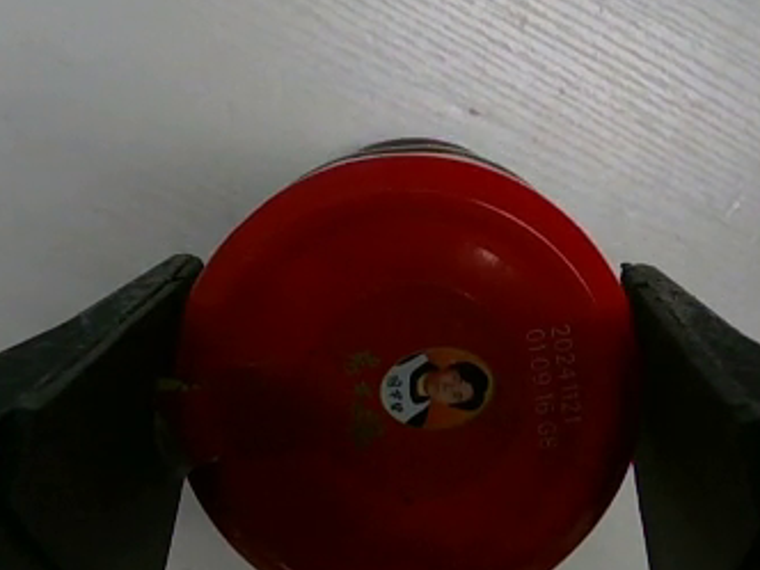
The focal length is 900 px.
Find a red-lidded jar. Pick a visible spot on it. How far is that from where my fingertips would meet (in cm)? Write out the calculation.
Where the fingertips would meet: pixel (415, 281), depth ≈ 14.9 cm
Red-lidded jar: pixel (406, 406), depth ≈ 11.8 cm
Ahead = object depth - fingertip depth = 11.8 - 14.9 = -3.1 cm
Right of the fingertips ≈ 0.0 cm
Down from the fingertips ≈ 1.3 cm
Straight-line distance = √(ahead² + right² + down²) = √((-3.1)² + 0.0² + 1.3²) = 3.4 cm
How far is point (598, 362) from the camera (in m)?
0.120
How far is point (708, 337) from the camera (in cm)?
10.7
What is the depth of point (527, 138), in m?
0.256
